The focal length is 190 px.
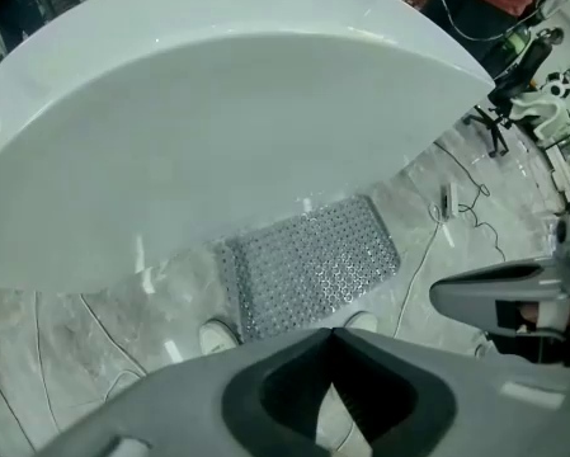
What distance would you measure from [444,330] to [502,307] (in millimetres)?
918

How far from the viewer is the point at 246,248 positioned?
65.8 cm

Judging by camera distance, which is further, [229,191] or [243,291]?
[243,291]

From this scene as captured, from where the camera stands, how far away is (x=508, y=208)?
3.040 ft

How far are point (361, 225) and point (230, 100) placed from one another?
0.639 metres

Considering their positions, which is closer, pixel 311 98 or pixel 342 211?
pixel 311 98

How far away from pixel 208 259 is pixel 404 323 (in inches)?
30.59

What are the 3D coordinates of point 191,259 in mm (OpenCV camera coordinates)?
(-318, 101, 640)

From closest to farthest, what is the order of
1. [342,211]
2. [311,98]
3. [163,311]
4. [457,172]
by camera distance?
[311,98] < [163,311] < [342,211] < [457,172]

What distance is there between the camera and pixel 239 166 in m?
0.370

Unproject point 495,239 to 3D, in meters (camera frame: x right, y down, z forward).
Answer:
(1.400, 0.059, 0.809)

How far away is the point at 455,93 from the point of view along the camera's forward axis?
0.298 metres

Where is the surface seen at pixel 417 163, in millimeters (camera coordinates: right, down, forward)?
(719, -383, 881)

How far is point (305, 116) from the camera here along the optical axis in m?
0.296

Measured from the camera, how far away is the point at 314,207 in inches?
28.48

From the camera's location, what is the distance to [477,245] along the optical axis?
2.540 ft

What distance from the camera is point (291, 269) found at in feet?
2.125

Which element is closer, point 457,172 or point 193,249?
point 193,249

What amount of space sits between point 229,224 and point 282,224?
18.6 centimetres

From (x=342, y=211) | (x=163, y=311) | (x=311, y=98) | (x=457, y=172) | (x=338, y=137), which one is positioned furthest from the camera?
(x=457, y=172)

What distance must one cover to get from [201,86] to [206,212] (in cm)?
33.2

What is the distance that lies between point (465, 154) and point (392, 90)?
1404mm

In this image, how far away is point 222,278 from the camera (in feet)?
2.067
